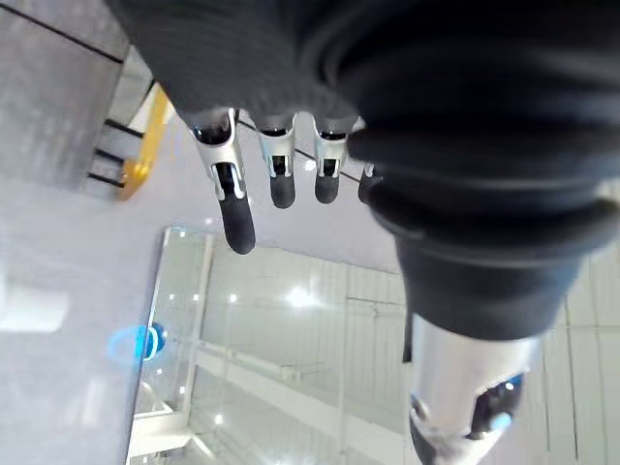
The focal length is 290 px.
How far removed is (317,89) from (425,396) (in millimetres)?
128

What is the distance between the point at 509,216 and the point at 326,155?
4.68 inches

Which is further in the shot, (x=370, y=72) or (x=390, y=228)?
(x=390, y=228)

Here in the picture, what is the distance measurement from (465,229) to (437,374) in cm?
6.7

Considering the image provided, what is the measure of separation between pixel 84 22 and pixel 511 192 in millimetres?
511

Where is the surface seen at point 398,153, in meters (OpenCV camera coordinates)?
(0.021, -0.023, 0.076)

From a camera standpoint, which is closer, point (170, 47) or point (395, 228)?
point (170, 47)

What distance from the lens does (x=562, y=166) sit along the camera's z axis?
0.072 metres

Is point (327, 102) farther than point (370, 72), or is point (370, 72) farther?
point (327, 102)

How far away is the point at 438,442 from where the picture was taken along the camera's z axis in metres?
0.134

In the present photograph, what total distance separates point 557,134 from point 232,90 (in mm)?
87

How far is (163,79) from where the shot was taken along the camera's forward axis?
0.090 metres

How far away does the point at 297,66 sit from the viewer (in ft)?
0.250

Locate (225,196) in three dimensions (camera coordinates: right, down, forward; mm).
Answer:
(-42, -21, 133)

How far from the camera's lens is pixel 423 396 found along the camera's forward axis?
131mm

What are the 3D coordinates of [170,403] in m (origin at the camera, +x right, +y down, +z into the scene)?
(-0.193, 0.210, 0.389)

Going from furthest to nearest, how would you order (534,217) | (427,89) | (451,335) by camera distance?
(451,335), (534,217), (427,89)

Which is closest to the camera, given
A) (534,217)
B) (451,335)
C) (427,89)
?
(427,89)

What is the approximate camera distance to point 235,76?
8.5cm

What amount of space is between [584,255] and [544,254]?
0.62 inches

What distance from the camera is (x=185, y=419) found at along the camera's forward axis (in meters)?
0.399

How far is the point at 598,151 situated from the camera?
6.8 centimetres

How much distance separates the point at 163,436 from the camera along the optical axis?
37.9 cm
